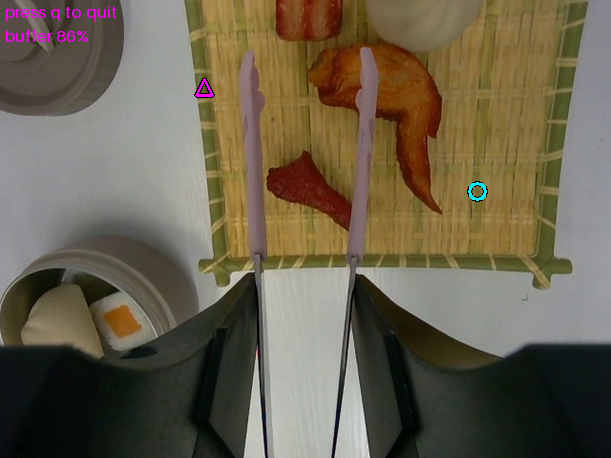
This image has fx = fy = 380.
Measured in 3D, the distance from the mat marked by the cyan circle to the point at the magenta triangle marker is 175 millimeters.
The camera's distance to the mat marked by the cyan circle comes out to 226 millimeters.
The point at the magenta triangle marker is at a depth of 220 millimeters.
